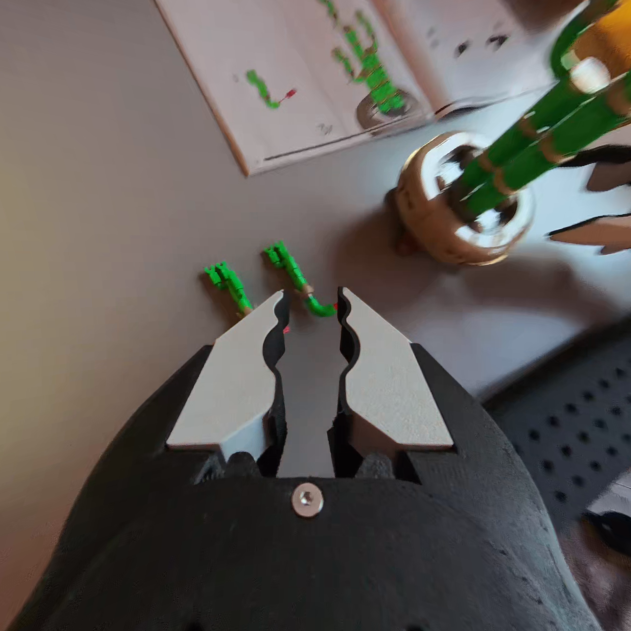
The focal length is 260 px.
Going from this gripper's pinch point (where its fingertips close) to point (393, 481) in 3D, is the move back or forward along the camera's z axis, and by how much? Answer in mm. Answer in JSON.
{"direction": "back", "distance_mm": 100}

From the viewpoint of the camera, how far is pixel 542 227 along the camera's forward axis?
267mm

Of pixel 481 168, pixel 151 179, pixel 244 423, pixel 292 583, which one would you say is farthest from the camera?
pixel 151 179

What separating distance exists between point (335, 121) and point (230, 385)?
0.25 metres

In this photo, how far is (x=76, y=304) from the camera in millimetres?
163

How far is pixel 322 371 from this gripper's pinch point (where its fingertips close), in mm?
67

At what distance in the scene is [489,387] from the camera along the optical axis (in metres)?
0.22

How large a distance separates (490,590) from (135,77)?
0.32 meters

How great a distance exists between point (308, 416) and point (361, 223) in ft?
0.52

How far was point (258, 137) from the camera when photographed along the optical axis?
0.694 feet

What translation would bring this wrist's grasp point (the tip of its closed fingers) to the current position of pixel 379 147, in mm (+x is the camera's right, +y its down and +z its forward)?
(58, -137, 86)

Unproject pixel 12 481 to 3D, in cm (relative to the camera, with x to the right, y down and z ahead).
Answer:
(-16.3, 8.9, 14.2)

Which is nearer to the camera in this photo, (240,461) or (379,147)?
(240,461)

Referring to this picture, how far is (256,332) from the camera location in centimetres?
10.0

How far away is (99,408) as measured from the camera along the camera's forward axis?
15.7cm

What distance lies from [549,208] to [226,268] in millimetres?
328

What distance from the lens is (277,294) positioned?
0.12m

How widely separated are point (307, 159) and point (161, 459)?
9.02 inches

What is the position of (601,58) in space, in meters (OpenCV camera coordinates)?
(0.377, -0.337, 0.348)

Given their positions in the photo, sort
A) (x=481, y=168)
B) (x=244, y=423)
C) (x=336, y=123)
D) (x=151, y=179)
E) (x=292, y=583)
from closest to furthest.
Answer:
(x=292, y=583) → (x=244, y=423) → (x=481, y=168) → (x=151, y=179) → (x=336, y=123)

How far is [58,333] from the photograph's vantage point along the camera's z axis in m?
0.16

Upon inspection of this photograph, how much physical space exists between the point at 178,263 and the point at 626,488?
0.43 metres

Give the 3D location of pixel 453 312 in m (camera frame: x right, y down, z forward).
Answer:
(0.117, -0.002, 0.225)

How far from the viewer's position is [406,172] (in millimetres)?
189

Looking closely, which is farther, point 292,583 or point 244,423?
point 244,423

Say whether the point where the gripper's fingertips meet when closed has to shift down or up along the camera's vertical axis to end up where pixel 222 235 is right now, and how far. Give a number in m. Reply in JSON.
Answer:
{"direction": "up", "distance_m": 0.044}

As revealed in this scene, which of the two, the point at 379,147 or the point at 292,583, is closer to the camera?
the point at 292,583
